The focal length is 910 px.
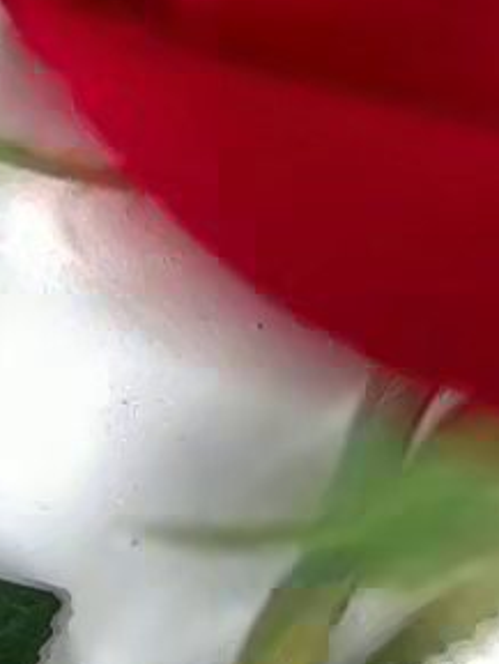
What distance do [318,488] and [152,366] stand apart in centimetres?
2.3

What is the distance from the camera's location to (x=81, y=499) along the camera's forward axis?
0.344 ft

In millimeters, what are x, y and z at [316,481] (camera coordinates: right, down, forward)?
(7, 16, 101)

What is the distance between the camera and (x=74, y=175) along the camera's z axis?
91mm

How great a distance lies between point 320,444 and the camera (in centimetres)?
10.1

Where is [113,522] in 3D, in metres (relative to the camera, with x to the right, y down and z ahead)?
(-0.016, 0.022, 0.106)

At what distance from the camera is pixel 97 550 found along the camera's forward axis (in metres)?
0.108

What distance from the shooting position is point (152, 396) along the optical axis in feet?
0.330

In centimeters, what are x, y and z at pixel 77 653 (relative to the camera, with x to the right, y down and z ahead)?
(-2.1, 4.0, 11.3)

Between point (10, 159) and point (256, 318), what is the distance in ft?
0.099

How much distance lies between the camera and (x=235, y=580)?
0.109 metres

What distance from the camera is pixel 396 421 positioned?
0.312 feet

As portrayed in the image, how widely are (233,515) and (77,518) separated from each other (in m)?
0.018

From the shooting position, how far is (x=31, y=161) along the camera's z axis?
90mm

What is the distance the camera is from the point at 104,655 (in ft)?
0.373
